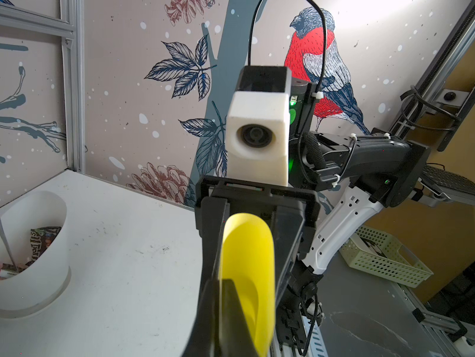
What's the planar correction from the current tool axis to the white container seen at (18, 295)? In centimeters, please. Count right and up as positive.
[-32.8, -21.8]
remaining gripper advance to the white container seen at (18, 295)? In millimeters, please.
141
